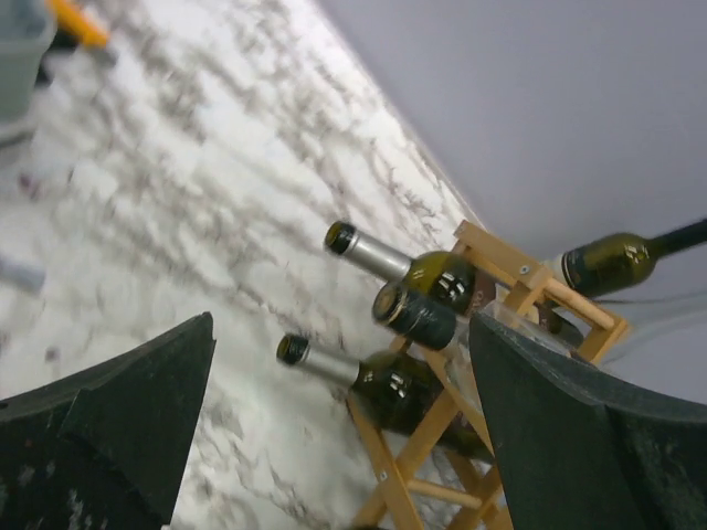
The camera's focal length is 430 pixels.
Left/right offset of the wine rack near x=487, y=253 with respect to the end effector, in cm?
12.2 cm right.

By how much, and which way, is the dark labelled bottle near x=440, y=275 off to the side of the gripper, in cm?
Should be 7.7 cm right.

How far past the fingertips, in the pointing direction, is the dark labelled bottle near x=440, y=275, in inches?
Approximately 5.9 in.

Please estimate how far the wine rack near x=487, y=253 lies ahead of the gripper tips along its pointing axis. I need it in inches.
About 6.9 in, forward only.

